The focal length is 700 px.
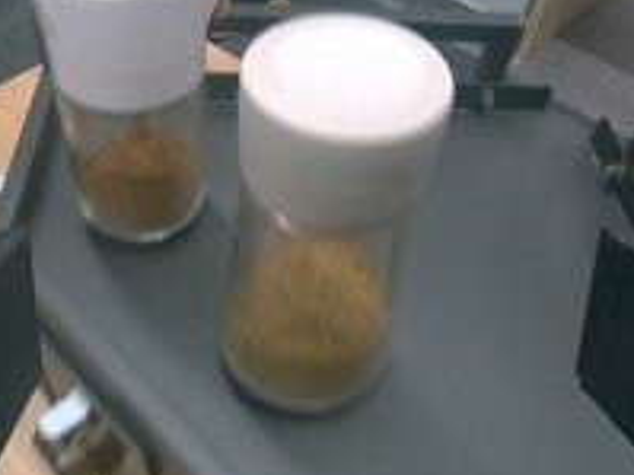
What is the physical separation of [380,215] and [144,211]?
141 mm

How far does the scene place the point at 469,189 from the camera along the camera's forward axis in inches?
15.75

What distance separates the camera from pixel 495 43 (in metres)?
0.424

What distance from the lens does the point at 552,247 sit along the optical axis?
1.247ft

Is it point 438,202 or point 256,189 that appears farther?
point 438,202

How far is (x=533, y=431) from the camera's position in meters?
0.308

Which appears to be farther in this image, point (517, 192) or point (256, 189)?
point (517, 192)

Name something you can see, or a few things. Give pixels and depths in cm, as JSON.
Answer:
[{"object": "dark rack", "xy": [514, 470], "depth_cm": 29.6}]

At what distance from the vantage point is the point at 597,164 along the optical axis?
1.389 ft

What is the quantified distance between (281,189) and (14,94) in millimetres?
499

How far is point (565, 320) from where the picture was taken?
0.350 metres

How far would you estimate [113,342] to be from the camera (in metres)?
0.301

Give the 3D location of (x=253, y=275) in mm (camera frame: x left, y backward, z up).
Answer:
(24, -257, -14)

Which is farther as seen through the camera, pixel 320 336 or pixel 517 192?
pixel 517 192

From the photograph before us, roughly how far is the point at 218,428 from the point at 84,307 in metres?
0.086

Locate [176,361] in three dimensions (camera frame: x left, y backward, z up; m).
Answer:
(0.063, -0.307, -0.055)

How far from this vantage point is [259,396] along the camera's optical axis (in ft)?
0.963

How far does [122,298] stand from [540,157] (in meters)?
0.257
